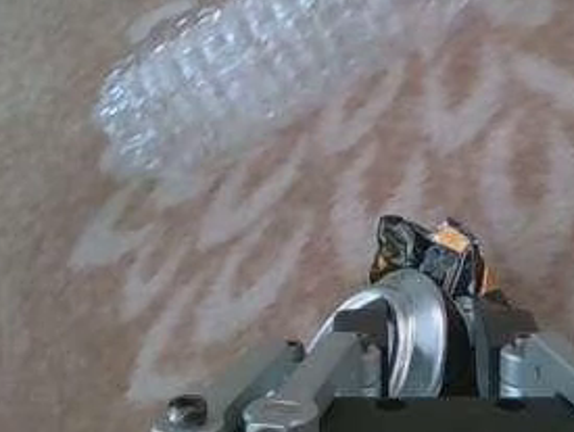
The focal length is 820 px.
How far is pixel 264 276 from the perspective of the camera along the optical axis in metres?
0.319

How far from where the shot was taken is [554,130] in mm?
271

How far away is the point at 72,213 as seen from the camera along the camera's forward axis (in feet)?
1.400

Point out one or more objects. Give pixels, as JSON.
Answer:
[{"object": "clear plastic bottle", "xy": [328, 9]}, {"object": "tiny dark scrap", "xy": [428, 247]}]

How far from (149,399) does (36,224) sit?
0.156 meters

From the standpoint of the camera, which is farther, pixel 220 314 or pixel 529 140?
pixel 220 314

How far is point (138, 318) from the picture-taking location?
35.2 centimetres

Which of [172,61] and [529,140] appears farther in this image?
[172,61]

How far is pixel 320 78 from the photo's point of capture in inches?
13.06

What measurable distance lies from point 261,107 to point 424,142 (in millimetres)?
73

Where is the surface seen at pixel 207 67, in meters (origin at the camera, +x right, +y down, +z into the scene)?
(-0.030, -0.058, 0.321)

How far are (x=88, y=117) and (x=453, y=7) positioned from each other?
0.763 feet

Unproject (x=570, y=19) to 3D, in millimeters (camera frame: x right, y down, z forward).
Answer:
(106, -73, 291)

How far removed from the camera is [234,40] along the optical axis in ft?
1.035

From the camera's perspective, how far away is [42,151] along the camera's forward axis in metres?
0.482

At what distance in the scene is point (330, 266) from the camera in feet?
0.990

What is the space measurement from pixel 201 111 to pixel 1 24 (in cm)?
36.7
